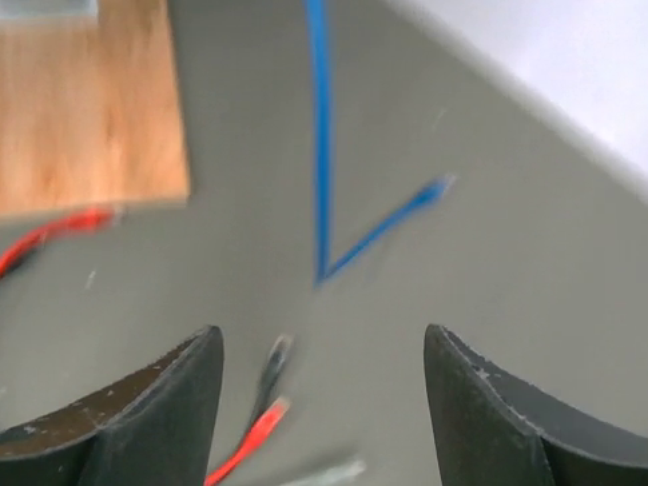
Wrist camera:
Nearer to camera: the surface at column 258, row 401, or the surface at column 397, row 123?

the surface at column 258, row 401

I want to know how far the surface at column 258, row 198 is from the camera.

about 0.460 metres

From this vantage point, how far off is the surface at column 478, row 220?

about 0.488 metres

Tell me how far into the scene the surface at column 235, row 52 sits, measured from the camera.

about 0.493 metres

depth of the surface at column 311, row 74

about 0.500 metres

